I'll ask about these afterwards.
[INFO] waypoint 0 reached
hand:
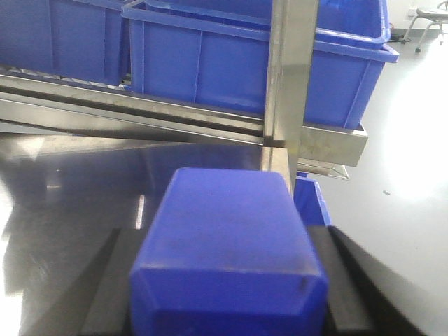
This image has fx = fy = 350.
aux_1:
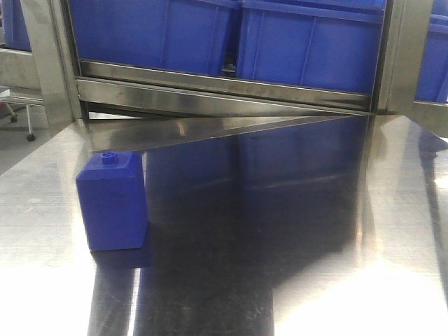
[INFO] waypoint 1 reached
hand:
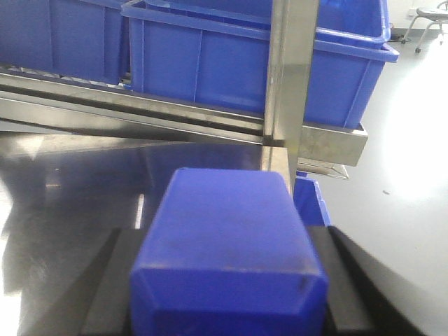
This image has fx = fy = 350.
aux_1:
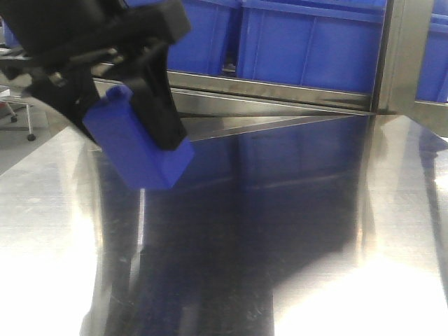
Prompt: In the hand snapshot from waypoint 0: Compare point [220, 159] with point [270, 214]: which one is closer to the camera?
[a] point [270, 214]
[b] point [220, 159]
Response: [a] point [270, 214]

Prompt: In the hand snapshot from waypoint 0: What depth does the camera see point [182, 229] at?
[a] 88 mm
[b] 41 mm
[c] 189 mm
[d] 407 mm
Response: [a] 88 mm

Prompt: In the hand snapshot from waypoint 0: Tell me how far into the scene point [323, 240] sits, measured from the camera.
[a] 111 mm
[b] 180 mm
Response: [a] 111 mm

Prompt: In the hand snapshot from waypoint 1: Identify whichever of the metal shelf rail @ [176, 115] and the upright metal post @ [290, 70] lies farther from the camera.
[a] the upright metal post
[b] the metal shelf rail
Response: [b] the metal shelf rail

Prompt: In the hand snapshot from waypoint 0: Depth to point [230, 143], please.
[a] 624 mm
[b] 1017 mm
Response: [a] 624 mm

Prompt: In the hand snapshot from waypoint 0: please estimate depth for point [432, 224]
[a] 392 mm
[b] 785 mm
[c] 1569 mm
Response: [c] 1569 mm

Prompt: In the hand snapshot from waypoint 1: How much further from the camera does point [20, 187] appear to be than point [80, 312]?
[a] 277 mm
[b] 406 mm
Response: [b] 406 mm

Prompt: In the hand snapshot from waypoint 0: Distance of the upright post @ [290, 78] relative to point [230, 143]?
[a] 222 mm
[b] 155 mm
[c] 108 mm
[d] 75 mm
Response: [b] 155 mm

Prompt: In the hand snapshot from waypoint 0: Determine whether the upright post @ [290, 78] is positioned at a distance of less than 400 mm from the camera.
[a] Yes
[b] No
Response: [b] No

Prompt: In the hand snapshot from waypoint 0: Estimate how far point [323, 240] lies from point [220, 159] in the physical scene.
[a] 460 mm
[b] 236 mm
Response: [a] 460 mm

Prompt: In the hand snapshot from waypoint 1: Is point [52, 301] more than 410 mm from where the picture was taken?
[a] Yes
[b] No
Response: [b] No

